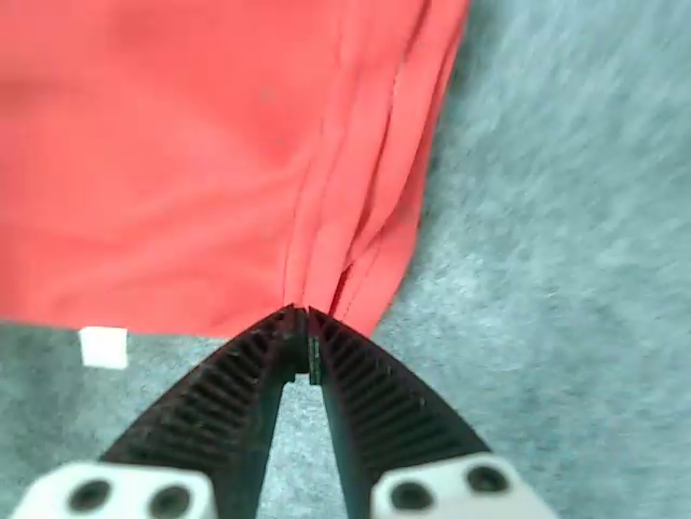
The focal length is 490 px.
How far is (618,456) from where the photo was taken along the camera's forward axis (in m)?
0.214

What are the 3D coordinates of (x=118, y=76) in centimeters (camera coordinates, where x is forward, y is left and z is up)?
(15.9, 7.1, 5.7)

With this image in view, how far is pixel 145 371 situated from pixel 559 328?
17.1 cm

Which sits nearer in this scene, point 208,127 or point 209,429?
point 209,429

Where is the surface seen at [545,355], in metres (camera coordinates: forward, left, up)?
(0.198, -0.083, -0.041)

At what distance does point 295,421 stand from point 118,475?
0.145 meters

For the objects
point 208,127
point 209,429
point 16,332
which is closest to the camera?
point 209,429

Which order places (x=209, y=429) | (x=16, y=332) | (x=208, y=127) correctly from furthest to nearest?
1. (x=16, y=332)
2. (x=208, y=127)
3. (x=209, y=429)

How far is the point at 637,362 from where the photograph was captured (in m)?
0.197

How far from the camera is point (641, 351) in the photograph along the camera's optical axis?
0.641ft

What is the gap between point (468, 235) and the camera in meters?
0.182

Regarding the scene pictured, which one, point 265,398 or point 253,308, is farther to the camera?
point 253,308

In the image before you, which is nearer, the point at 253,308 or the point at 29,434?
the point at 253,308

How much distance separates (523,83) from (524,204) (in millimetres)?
41

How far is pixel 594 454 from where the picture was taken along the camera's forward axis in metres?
0.214

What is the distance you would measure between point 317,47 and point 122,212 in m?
0.086

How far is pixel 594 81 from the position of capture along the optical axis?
161 millimetres

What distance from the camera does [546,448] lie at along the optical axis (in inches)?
8.43

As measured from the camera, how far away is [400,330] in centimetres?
19.7

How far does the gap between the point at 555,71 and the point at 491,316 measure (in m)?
0.090

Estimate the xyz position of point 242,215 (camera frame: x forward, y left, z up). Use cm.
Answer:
(16.6, 3.3, 1.3)

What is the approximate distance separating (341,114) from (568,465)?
0.595ft

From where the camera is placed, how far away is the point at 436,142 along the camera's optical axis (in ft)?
0.563
